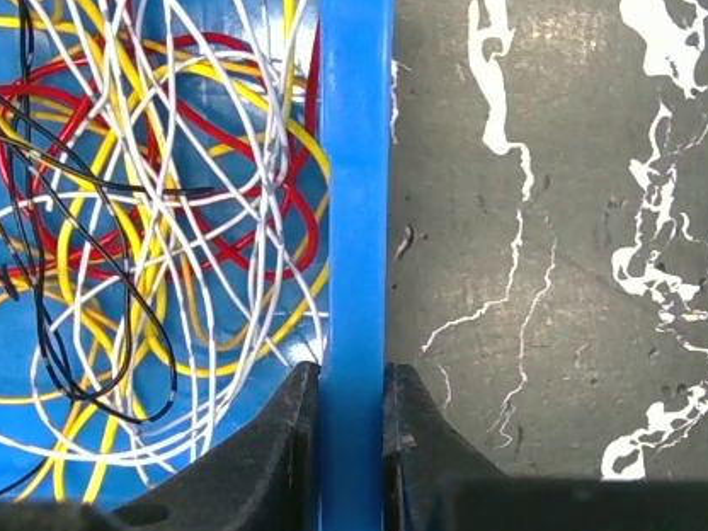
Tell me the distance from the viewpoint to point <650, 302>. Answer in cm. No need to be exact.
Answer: 24 cm
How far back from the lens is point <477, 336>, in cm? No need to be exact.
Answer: 24 cm
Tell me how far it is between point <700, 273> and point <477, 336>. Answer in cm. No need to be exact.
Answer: 8 cm
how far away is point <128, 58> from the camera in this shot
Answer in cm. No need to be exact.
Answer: 20 cm
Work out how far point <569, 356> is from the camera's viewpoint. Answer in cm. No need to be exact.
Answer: 24 cm
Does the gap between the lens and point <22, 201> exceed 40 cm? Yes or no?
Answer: no
